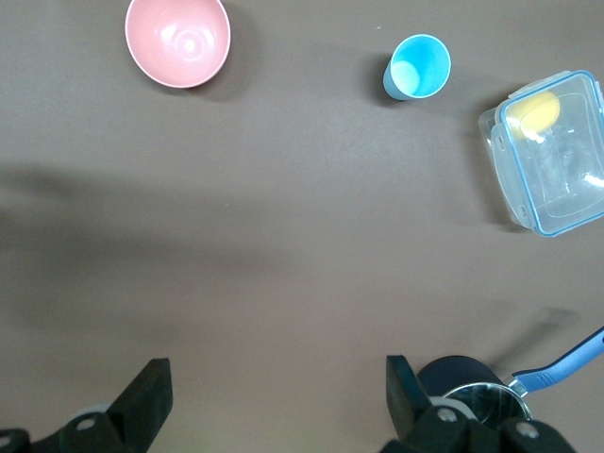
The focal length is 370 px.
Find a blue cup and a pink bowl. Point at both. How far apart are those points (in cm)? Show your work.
Blue cup: at (417, 66), depth ≈ 51.8 cm
Pink bowl: at (177, 40), depth ≈ 50.7 cm
Gap across the image ≈ 34.0 cm
Depth gap = 51.8 - 50.7 = 1.1 cm
Distance = √(gap across the image² + depth gap²) = √(34.0² + 1.1²) = 34.0 cm
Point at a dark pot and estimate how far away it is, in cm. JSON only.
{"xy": [472, 391], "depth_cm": 53.4}
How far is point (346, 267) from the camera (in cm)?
58.1
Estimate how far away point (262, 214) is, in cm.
56.2
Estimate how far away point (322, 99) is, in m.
0.53
